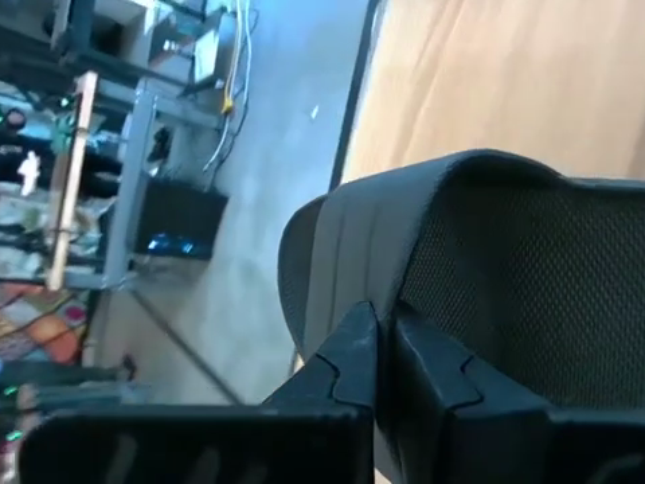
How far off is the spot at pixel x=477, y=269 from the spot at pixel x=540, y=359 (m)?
0.03 m
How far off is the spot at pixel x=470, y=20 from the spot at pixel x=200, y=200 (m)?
2.49 m
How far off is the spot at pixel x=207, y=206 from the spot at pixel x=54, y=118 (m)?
1.07 m
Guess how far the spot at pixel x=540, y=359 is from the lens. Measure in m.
0.13 m
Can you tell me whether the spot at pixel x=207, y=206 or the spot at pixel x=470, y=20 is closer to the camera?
The spot at pixel x=470, y=20
